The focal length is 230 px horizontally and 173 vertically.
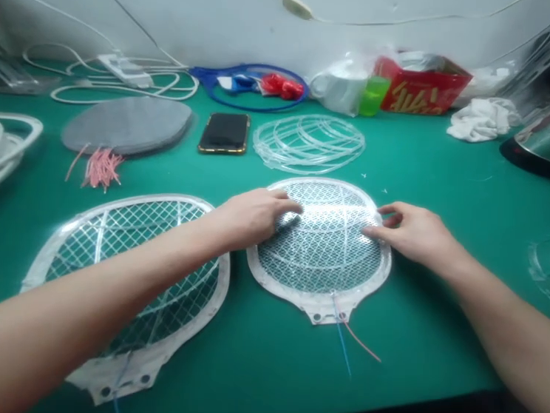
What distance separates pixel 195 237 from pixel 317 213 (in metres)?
0.17

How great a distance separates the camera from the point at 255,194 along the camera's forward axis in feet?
0.83

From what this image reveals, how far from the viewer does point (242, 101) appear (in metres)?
0.53

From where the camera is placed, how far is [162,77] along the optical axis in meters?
0.64

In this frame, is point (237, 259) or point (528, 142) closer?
point (237, 259)

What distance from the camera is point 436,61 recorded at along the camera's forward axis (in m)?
0.45

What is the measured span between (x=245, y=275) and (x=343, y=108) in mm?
481

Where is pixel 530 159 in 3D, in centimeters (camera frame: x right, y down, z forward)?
(51.7, -12.2, 38.4)

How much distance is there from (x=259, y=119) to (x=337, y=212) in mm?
304

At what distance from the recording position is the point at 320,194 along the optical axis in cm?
34.5

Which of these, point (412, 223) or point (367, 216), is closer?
point (412, 223)

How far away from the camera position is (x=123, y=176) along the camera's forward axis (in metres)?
0.36

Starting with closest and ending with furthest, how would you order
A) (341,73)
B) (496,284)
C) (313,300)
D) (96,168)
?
(496,284) < (313,300) < (96,168) < (341,73)

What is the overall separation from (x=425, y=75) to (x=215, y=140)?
75.9 cm

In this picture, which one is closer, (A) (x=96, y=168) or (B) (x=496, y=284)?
(B) (x=496, y=284)

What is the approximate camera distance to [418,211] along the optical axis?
0.24 metres

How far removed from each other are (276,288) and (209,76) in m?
0.63

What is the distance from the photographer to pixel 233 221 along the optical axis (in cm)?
22.1

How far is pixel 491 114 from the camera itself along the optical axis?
1.472 ft

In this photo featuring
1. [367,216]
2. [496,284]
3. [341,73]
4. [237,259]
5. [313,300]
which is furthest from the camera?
[341,73]

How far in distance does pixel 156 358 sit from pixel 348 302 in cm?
17.7

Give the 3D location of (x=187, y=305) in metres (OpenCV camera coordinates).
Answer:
(-0.080, 0.125, 0.252)

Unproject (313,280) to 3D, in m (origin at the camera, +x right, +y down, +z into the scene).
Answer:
(0.044, 0.107, 0.263)
